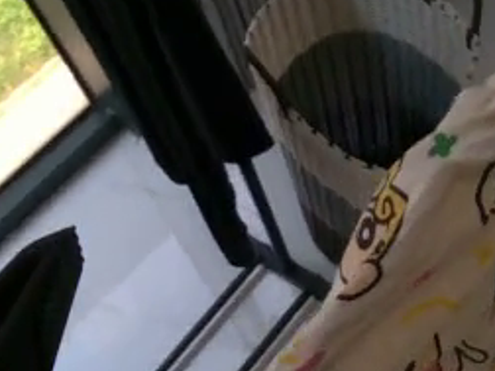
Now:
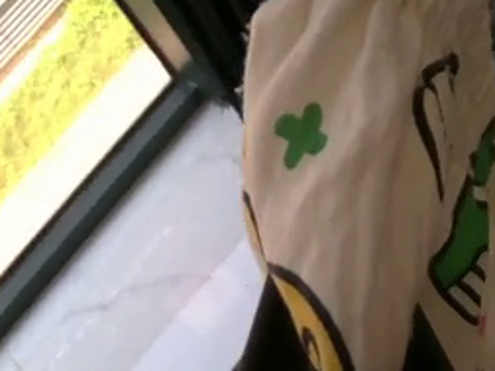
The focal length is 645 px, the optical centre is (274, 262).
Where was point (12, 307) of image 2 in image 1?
out of view
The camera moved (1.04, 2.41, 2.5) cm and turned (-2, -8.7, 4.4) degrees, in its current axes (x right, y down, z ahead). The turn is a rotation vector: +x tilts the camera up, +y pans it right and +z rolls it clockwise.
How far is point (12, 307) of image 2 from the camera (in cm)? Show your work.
Same point in image 1: out of view, so can't triangulate
Depth by eye: about 119.1 cm
